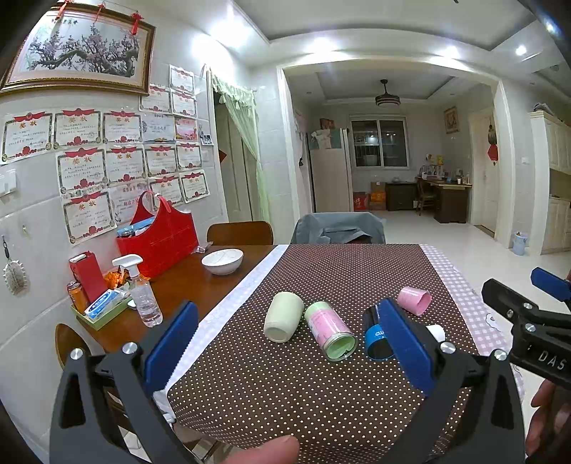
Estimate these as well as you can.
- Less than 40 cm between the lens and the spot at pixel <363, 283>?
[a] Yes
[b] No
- b
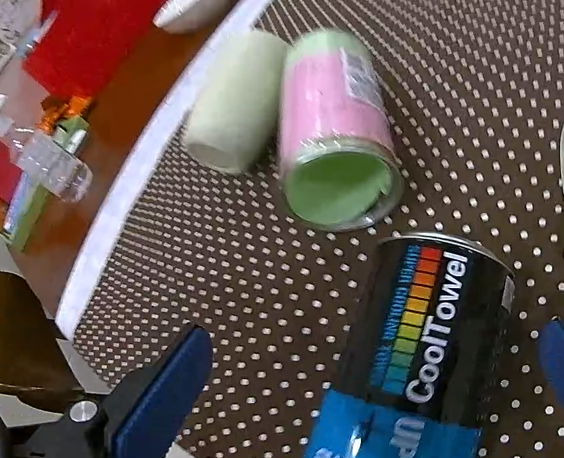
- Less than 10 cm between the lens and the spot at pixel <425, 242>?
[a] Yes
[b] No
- b
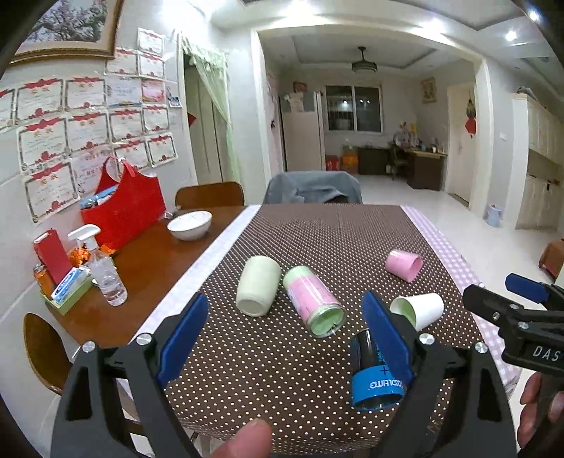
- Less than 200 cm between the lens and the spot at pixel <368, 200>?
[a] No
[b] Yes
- a
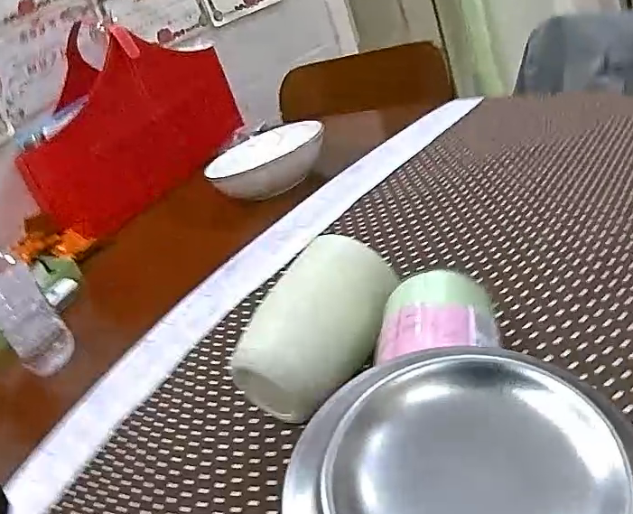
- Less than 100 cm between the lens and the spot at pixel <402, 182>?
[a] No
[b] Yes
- b
